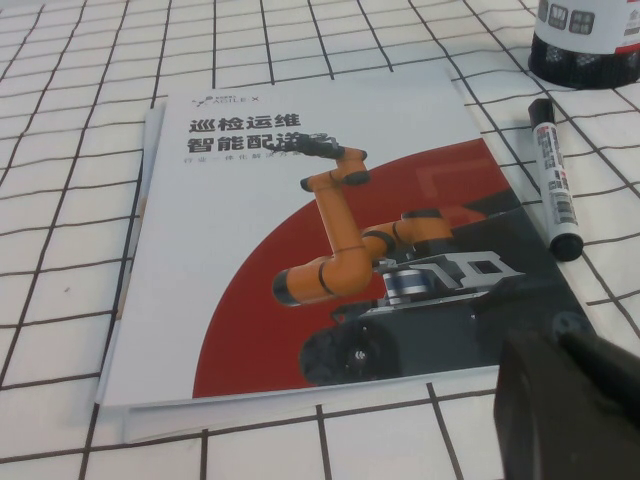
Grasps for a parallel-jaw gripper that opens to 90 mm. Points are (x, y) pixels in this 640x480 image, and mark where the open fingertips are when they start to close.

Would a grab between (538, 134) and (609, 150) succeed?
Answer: No

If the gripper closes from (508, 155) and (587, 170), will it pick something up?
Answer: Yes

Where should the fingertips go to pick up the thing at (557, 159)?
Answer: [[516, 170], [581, 172]]

